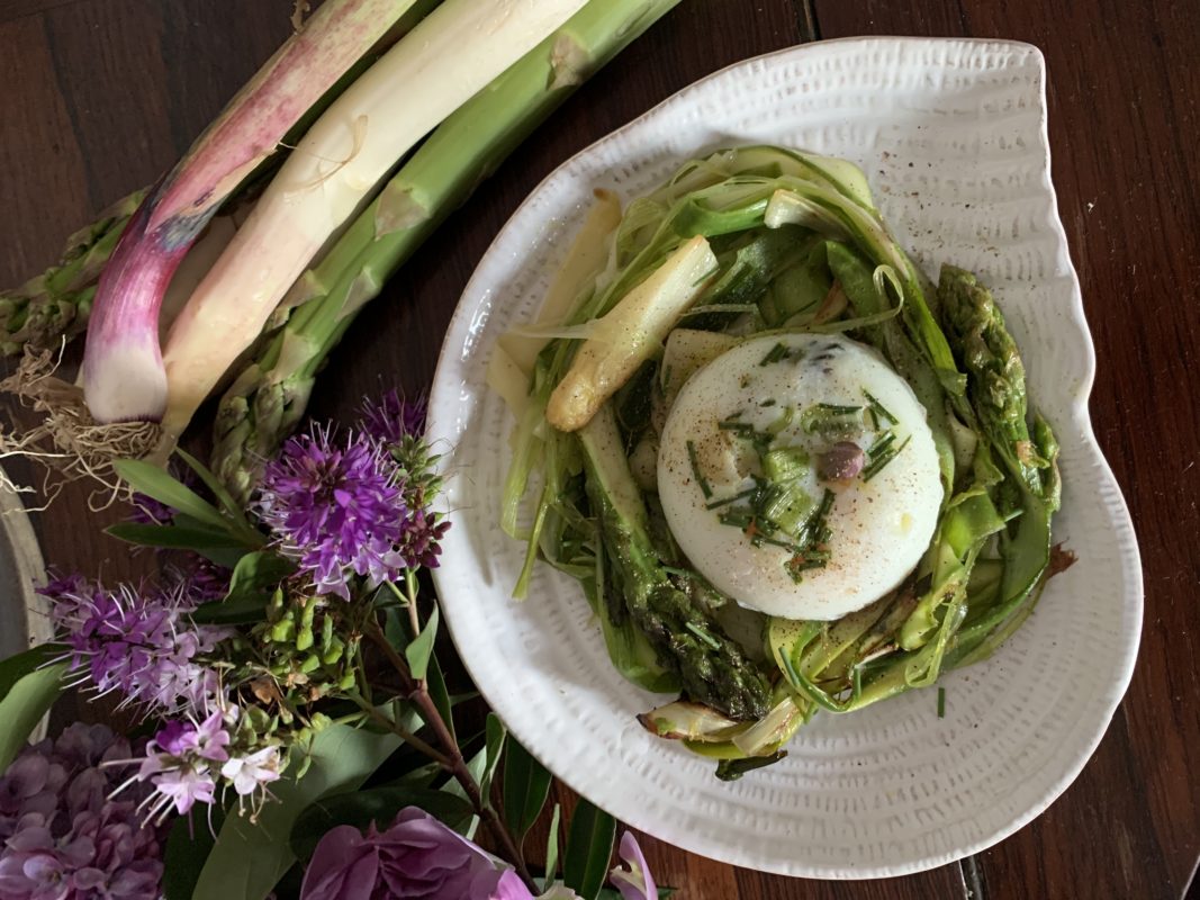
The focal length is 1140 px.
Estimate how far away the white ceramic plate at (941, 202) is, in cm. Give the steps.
Endpoints: (789, 47), (784, 877)
Actual size: about 22.9 cm
Apparent size = sqrt((789 - 784)^2 + (877 - 47)^2) = 830 px
Depth = focal length * actual size / apparent size = 1140 * 22.9 / 830 = 31.5 cm
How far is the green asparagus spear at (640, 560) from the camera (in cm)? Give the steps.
Endpoints: (580, 430), (748, 720)
Actual size: about 9.3 cm
Apparent size = sqrt((748 - 580)^2 + (720 - 430)^2) = 335 px
Depth = focal length * actual size / apparent size = 1140 * 9.3 / 335 = 31.6 cm
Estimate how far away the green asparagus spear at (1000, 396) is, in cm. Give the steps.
Endpoints: (952, 266), (1041, 498)
Actual size: about 6.6 cm
Apparent size = sqrt((1041 - 952)^2 + (498 - 266)^2) = 248 px
Depth = focal length * actual size / apparent size = 1140 * 6.6 / 248 = 30.3 cm
